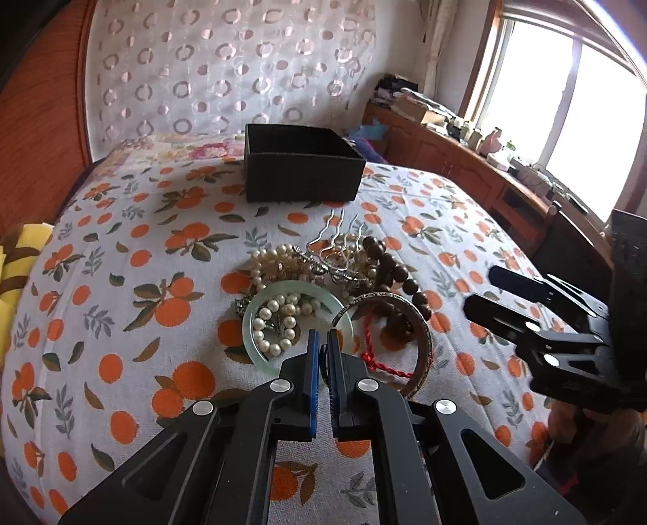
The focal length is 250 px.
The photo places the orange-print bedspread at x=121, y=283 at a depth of 0.152 metres.
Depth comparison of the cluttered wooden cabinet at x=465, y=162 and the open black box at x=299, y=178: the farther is the cluttered wooden cabinet.
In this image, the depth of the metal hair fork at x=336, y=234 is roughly 0.240 metres.
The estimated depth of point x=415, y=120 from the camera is 1.480 metres.
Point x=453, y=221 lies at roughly 0.324 metres from the camera.
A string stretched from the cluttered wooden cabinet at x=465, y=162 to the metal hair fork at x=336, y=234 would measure 1.417 metres.
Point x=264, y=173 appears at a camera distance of 0.230 metres.
